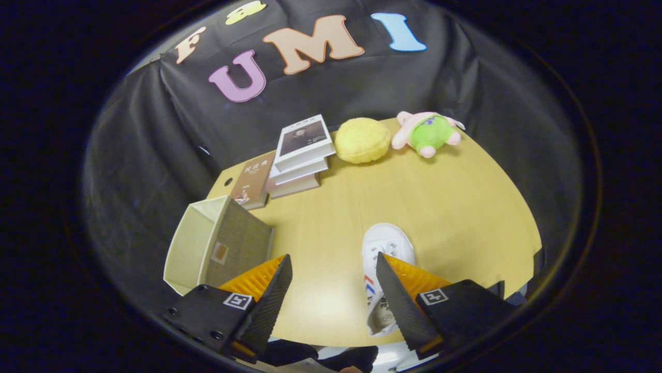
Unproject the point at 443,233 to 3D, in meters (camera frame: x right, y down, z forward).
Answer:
(0.219, 0.094, 0.282)

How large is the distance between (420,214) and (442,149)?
0.888 ft

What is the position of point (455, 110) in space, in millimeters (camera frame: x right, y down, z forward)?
(607, -476, 591)

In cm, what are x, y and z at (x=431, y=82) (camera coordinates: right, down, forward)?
(43.2, -57.1, 50.4)

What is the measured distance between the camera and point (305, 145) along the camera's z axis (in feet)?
1.48

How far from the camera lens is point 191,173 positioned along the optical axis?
2.401 ft

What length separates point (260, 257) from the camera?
0.35 m

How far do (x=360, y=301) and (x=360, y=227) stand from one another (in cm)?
17.9

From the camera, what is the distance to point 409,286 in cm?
8.7

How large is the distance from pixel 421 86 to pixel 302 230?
0.81 m

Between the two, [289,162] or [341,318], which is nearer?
[341,318]

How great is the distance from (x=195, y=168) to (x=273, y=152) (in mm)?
555

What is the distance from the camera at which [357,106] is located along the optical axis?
682mm

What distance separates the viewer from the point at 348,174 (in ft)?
1.57

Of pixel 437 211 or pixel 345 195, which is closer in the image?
pixel 437 211

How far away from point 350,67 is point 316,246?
2.544 ft

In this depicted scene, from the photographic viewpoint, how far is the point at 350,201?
0.41 metres

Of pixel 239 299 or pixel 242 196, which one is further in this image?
pixel 242 196

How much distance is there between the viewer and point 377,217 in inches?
14.23

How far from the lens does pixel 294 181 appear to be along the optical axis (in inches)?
18.72

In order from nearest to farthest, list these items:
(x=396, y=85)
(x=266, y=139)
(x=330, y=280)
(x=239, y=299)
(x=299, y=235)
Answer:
(x=239, y=299)
(x=330, y=280)
(x=299, y=235)
(x=396, y=85)
(x=266, y=139)

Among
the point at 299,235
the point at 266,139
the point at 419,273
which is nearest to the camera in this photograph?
the point at 419,273

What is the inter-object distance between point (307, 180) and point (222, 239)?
287mm
